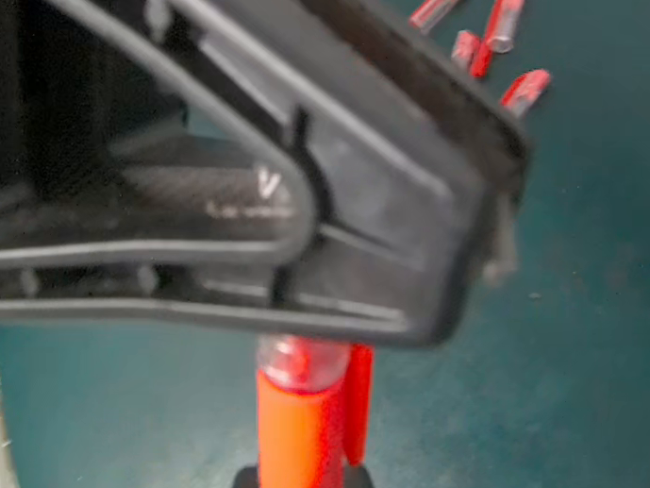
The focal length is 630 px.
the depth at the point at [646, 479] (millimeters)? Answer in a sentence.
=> The estimated depth of the point at [646, 479] from the camera is 224 mm.
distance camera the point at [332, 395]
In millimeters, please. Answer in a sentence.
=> The depth of the point at [332, 395] is 77 mm.
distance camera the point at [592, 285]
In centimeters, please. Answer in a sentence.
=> Along the camera's viewing axis, the point at [592, 285] is 25.2 cm out.
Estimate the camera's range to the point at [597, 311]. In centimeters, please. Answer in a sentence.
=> The depth of the point at [597, 311] is 24.8 cm.
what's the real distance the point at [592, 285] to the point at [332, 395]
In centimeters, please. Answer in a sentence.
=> The point at [592, 285] and the point at [332, 395] sit about 20.1 cm from each other.
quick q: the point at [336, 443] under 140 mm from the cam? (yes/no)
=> Yes
